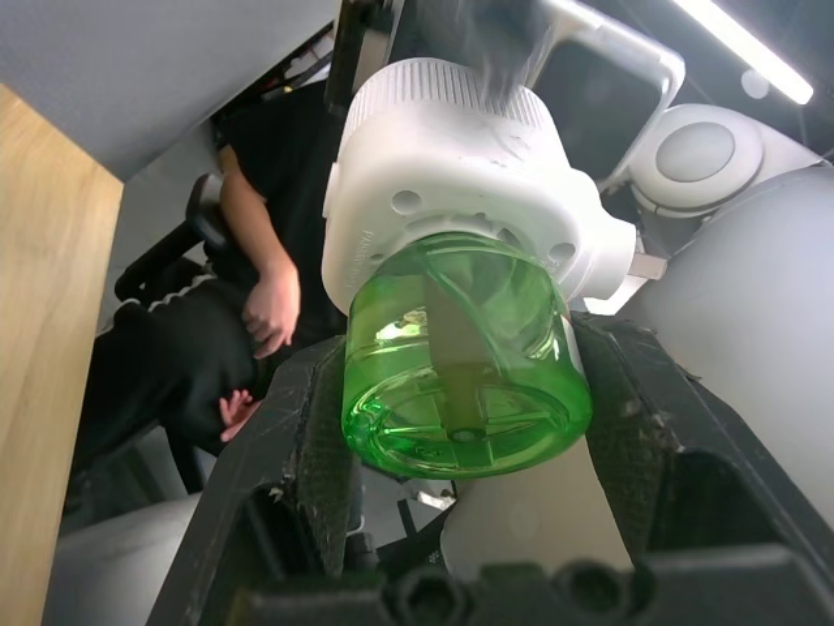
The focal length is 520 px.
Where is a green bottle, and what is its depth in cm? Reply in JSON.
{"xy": [467, 387], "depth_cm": 7.8}
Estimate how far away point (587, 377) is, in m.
0.09
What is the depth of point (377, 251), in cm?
10.0
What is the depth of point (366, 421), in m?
0.08
